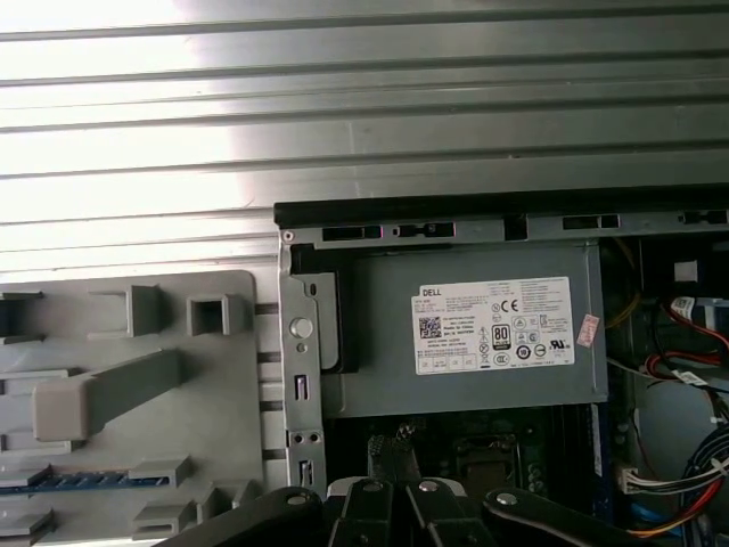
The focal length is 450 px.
Is the tray @ (234, 365) nearer than 20cm to the camera or not?
no
Is the point at (484, 218) nearer than 50cm to the camera or not?
yes
How far are the point at (223, 474) and the tray @ (234, 365) from each other? Reply in plain English.
I'd say 8.8cm.
